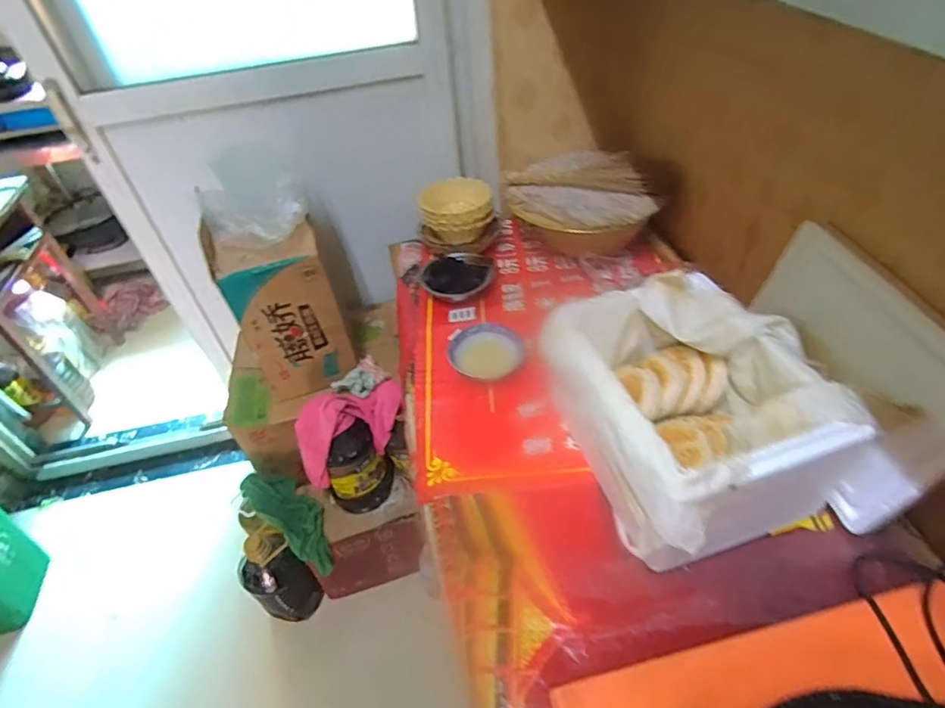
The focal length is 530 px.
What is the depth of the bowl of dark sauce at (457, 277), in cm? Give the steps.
Opposite edges: (419, 277), (493, 277)
Actual size: about 17.6 cm
Apparent size = 493 - 419 = 74 px
Distance = focal length * actual size / apparent size = 530 * 17.6 / 74 = 126.1 cm
